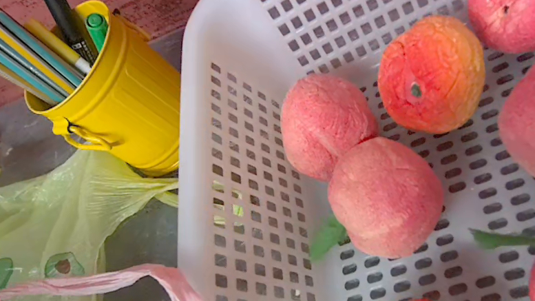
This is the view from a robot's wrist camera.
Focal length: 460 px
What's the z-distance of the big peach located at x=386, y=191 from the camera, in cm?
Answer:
24.8 cm, roughly.
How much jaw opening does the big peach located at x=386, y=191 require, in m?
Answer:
0.056 m
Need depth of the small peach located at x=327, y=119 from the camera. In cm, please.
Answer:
I'd estimate 28.1 cm.
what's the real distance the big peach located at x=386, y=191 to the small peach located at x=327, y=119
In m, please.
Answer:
~0.060 m
